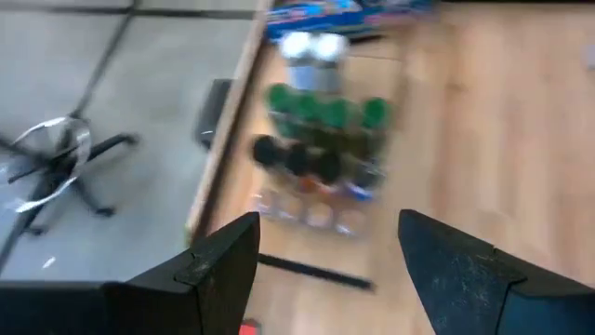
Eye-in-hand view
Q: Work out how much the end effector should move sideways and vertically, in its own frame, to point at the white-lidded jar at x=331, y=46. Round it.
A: 4 centimeters right, 8 centimeters up
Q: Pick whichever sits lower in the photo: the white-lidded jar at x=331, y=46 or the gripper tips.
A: the gripper tips
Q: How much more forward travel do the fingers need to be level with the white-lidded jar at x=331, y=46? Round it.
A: 40 centimeters
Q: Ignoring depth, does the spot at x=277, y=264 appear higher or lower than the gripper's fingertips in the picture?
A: lower
